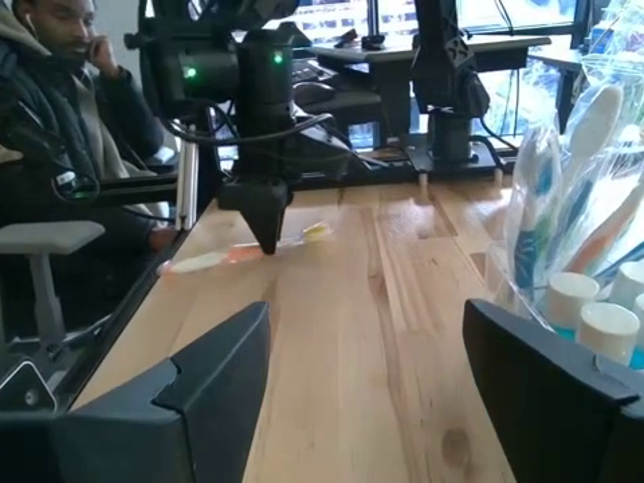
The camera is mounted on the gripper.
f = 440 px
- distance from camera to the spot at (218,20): 0.348 meters
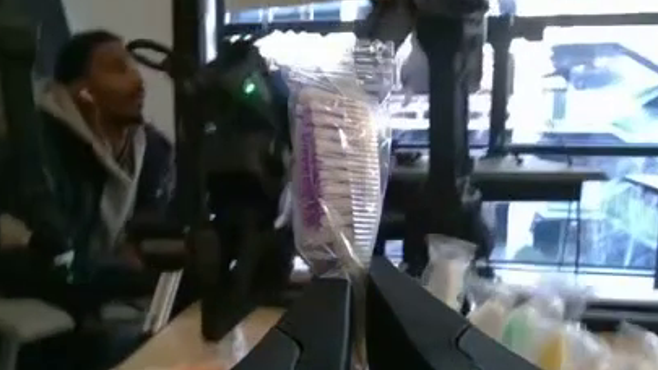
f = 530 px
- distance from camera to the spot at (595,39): 3.186 meters
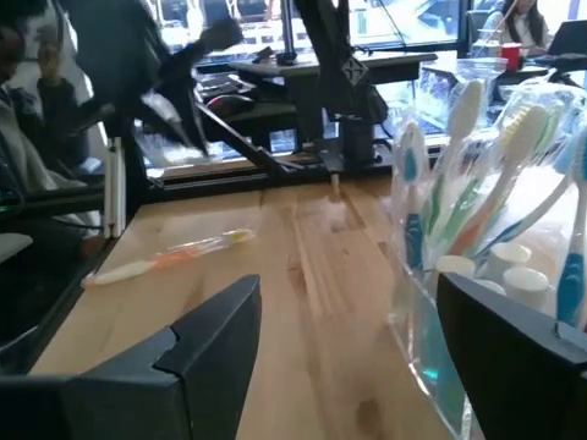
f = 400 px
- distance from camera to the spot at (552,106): 0.186 meters
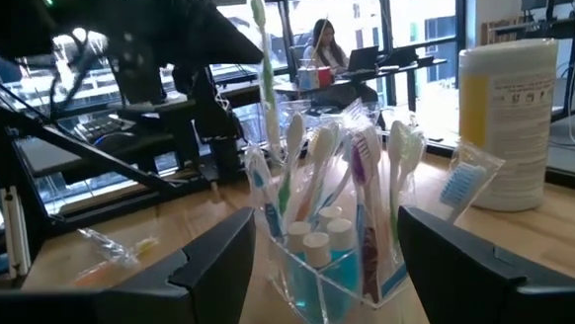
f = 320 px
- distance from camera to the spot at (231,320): 0.082 meters
